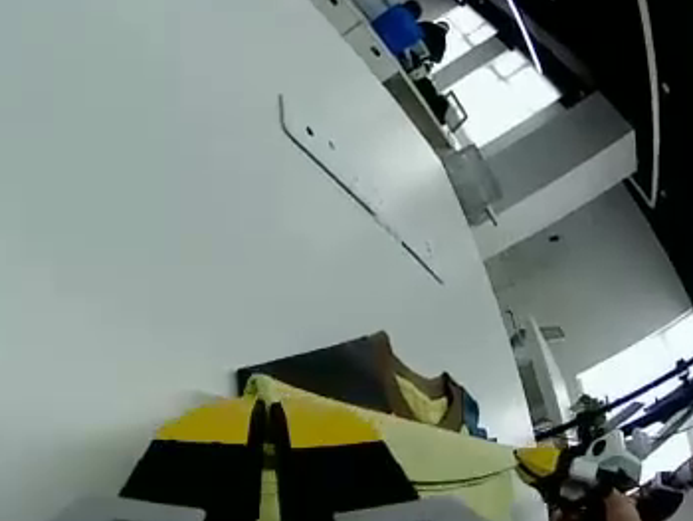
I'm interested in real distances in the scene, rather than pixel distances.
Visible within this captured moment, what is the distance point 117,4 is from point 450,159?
2.90m

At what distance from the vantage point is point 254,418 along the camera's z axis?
0.11 metres

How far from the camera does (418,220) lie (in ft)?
1.74

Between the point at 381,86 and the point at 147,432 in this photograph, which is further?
the point at 381,86

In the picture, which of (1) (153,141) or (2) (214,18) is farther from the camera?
(2) (214,18)

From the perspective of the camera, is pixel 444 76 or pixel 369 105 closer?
pixel 369 105

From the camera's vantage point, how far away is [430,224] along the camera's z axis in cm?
59.1

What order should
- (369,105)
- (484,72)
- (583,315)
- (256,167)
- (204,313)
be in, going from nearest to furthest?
(204,313) < (256,167) < (369,105) < (583,315) < (484,72)

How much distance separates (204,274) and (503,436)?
1.552ft

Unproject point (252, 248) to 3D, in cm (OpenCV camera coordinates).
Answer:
(-4.5, -0.6, 19.9)

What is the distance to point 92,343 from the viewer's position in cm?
10.4

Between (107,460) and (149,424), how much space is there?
0.02m

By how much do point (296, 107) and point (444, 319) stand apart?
266 mm

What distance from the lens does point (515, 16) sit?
14.947ft

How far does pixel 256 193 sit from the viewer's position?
0.737ft

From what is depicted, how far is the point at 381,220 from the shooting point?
39.2 centimetres

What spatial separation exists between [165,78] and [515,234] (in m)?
4.71

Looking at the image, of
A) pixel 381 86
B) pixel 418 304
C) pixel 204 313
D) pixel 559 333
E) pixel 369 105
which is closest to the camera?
pixel 204 313

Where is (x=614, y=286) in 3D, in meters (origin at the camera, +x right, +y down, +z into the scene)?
(3.265, 0.380, 4.268)

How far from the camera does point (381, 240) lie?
373 mm

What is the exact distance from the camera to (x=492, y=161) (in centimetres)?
443.7

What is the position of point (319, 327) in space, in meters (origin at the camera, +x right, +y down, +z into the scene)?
(-0.013, 0.035, 0.218)

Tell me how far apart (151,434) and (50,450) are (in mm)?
34
